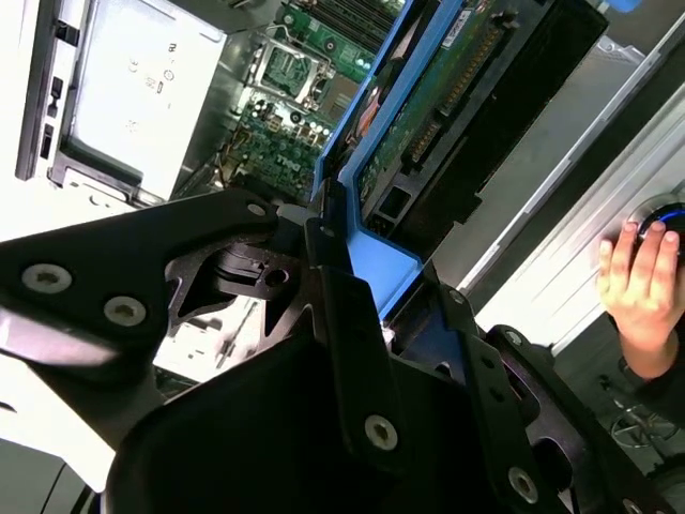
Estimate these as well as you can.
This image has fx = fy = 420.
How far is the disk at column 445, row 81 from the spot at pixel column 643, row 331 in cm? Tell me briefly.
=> Somewhere around 51.3cm.
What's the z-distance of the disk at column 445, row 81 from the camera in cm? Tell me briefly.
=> It's roughly 11.9cm from the lens.
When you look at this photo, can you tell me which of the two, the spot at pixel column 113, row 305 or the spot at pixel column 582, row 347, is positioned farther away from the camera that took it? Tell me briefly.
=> The spot at pixel column 582, row 347, by depth.
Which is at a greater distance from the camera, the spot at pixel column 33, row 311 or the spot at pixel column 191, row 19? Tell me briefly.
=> The spot at pixel column 191, row 19 lies farther out.
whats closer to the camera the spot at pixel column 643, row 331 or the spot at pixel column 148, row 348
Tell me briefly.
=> The spot at pixel column 148, row 348 sits closer.
